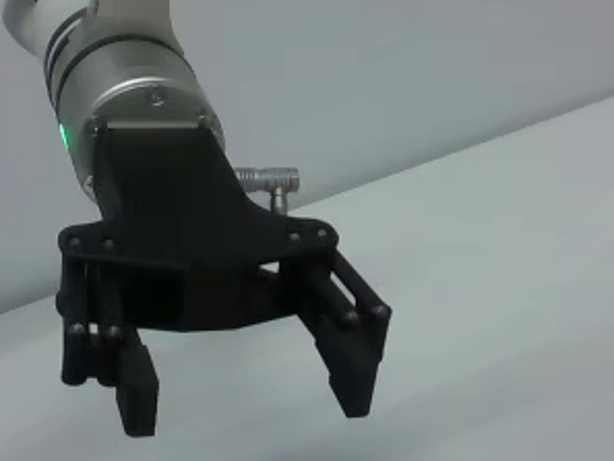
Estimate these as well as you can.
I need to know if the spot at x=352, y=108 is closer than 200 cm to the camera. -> yes
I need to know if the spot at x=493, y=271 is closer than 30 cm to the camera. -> no
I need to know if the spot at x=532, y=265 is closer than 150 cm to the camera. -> yes
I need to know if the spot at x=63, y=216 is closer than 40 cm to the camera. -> no
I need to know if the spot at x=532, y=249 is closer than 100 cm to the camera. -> yes
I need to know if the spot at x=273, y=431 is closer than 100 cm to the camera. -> yes
